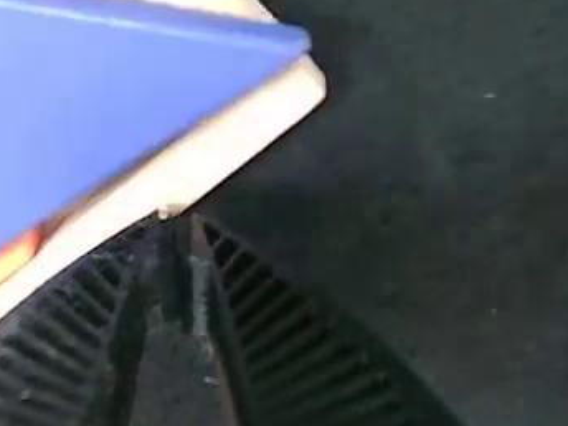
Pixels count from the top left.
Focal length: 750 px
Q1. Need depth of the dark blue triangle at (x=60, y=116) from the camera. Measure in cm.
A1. 10.9 cm

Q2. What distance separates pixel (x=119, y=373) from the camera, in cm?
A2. 10.2 cm

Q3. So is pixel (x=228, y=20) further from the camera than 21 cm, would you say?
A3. No

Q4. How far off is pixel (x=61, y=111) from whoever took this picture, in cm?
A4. 10.9 cm

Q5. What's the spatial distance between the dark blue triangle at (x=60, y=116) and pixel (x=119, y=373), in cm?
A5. 3.8 cm

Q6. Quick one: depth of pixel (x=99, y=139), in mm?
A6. 112 mm

